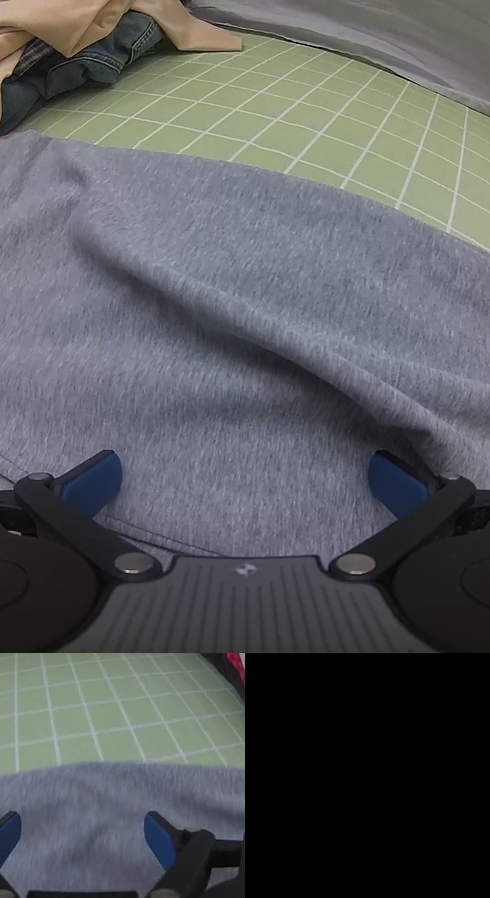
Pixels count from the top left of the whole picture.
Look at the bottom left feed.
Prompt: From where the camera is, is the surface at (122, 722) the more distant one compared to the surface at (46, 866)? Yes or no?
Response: Yes.

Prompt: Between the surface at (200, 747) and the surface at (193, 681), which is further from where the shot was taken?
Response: The surface at (193, 681).

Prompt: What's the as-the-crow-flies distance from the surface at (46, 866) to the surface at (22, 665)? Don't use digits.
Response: Two hundred eighty-five millimetres.

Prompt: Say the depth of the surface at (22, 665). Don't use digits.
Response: Three hundred forty-six millimetres.

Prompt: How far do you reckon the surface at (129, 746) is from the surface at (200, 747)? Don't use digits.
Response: Seventy-one millimetres.

